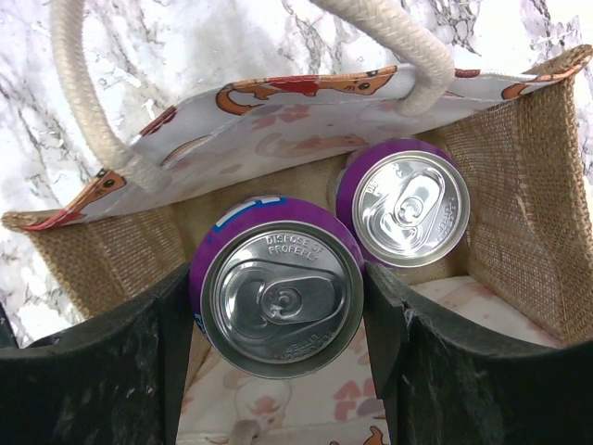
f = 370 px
Question: Am I right that the purple can at (x=276, y=271) is wider than 3 centimeters? True or false?
Answer: True.

Question: From the camera's point of view, is the purple can at (x=276, y=271) or the canvas bag at (x=163, y=187) farther away?
Answer: The canvas bag.

